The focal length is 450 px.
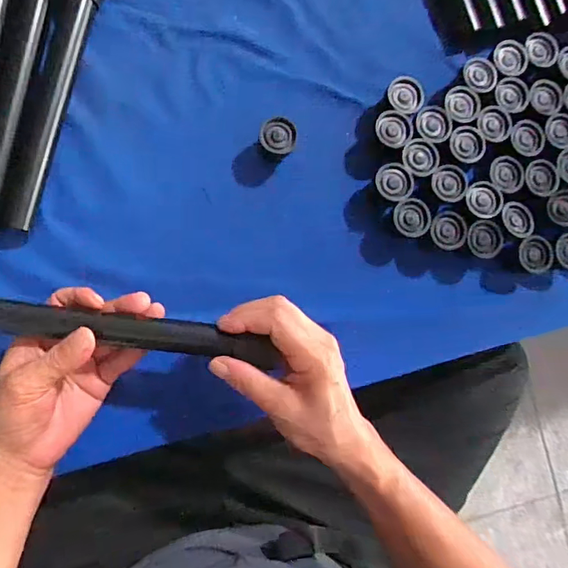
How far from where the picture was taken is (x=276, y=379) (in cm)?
32.6

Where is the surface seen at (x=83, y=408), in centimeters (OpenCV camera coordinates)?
(-16.0, 9.9, 35.4)

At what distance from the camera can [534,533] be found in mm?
1210

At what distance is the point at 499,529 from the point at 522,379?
880mm

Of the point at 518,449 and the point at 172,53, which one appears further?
the point at 518,449

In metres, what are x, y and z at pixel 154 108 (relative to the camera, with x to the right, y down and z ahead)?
(-0.122, -0.165, 0.412)

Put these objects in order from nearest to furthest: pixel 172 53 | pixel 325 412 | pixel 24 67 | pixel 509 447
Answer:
pixel 325 412 → pixel 24 67 → pixel 172 53 → pixel 509 447

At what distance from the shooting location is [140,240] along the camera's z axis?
39.8 cm

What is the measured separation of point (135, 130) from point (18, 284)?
0.562ft

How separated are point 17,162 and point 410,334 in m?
0.385

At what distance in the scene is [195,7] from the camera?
1.389 ft

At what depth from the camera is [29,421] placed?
0.315 meters

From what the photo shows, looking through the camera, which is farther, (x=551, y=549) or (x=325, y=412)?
(x=551, y=549)

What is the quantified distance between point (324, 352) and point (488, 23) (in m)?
0.371

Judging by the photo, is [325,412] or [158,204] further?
[158,204]

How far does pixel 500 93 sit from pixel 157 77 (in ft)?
1.062

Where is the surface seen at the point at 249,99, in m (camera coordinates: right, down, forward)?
(-0.033, -0.176, 0.423)

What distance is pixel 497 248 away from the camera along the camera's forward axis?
428 mm

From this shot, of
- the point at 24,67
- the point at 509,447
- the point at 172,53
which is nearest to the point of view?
the point at 24,67

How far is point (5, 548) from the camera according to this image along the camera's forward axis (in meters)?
0.324

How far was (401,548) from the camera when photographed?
370 mm

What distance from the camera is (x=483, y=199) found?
424mm

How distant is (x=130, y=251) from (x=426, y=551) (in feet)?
1.118
